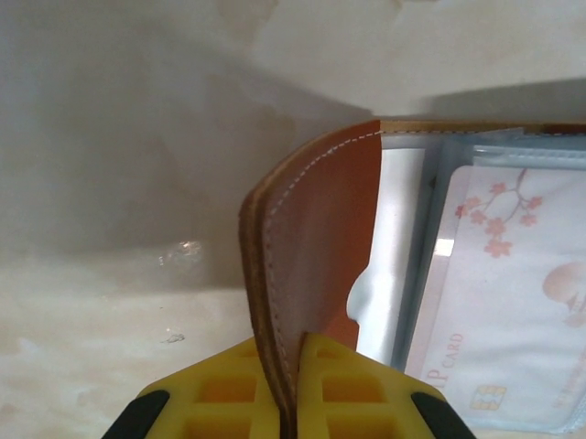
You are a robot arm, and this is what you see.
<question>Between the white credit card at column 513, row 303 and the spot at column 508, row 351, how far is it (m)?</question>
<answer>0.018 m or so.</answer>
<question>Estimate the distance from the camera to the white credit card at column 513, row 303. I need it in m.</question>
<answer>Roughly 0.098 m.</answer>
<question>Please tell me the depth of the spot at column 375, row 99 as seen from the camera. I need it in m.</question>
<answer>The depth is 0.086 m.</answer>
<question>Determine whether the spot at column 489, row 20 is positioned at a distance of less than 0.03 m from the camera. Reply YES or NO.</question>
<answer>NO.</answer>
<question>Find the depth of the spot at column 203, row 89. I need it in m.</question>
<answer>0.081 m from the camera.</answer>
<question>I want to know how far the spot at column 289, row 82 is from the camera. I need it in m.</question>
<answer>I'd estimate 0.082 m.</answer>
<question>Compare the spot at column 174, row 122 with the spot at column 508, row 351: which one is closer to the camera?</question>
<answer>That's the spot at column 174, row 122.</answer>
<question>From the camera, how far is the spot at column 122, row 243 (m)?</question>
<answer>Maybe 0.096 m.</answer>
